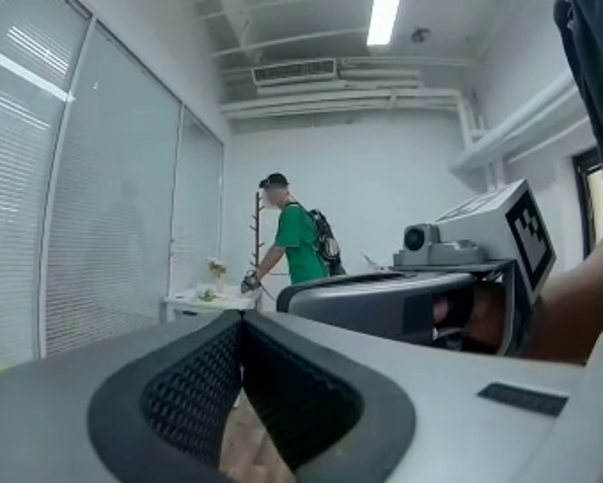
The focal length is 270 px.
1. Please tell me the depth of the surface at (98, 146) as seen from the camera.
~1.07 meters.
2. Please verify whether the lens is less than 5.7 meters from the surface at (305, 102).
Yes.
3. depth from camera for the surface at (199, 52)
~2.07 meters.
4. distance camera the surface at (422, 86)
~2.54 meters.
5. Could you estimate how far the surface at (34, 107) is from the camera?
~0.67 meters.
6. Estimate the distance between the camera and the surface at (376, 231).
~2.90 meters.
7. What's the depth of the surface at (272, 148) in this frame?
~2.97 meters.
